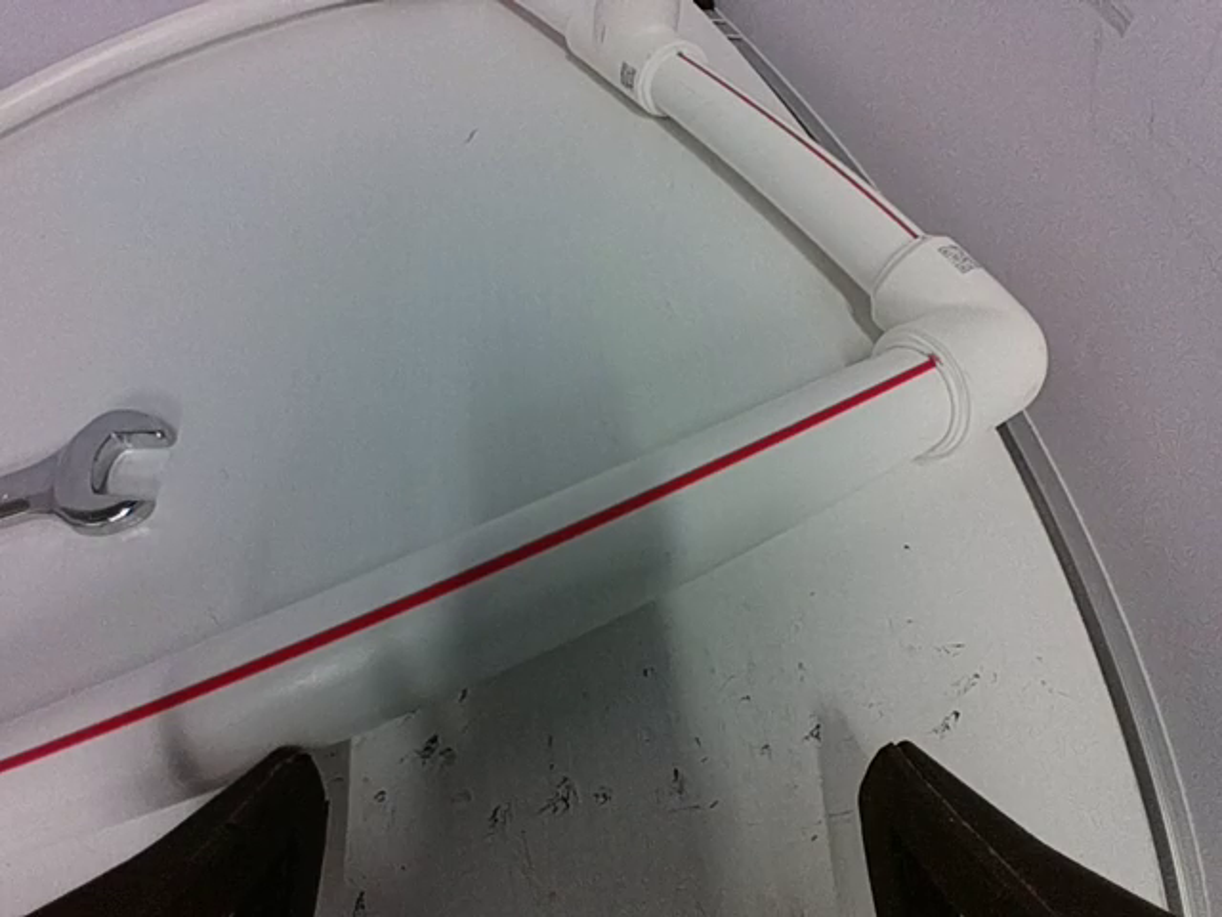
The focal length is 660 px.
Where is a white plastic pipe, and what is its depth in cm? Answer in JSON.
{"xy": [319, 669], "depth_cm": 9.7}
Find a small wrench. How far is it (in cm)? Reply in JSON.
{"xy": [62, 486], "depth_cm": 13.1}
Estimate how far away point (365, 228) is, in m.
0.192
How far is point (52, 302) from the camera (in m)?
0.169
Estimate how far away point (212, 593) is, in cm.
12.4
